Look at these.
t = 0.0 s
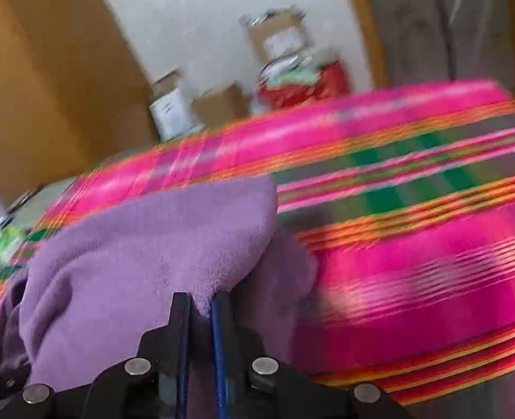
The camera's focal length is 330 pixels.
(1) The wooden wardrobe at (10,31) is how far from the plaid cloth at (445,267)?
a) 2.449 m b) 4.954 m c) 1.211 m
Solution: c) 1.211 m
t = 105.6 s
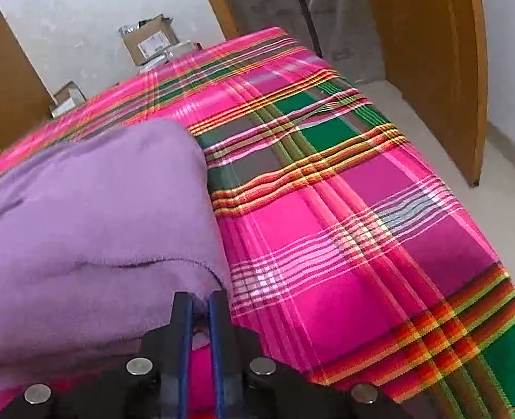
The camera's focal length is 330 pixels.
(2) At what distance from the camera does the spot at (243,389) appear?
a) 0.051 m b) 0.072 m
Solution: b) 0.072 m
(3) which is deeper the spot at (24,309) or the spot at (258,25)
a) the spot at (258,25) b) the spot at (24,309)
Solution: a) the spot at (258,25)
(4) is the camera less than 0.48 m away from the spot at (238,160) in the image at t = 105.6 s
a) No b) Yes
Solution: b) Yes
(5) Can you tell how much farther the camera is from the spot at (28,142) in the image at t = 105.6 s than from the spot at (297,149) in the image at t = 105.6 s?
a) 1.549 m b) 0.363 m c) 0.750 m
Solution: b) 0.363 m
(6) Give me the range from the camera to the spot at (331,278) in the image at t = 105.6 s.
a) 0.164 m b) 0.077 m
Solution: a) 0.164 m
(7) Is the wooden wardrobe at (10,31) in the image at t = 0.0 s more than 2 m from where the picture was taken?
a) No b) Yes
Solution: a) No
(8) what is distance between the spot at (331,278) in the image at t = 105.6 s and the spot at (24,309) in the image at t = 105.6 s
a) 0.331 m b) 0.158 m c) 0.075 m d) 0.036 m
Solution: b) 0.158 m
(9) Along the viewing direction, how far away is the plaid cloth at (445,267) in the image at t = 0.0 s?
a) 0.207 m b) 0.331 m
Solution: a) 0.207 m
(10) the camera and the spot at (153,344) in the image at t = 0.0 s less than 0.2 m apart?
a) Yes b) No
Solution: a) Yes
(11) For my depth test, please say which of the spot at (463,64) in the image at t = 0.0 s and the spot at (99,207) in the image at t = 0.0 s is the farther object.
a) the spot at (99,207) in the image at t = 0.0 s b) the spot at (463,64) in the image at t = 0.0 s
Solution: b) the spot at (463,64) in the image at t = 0.0 s
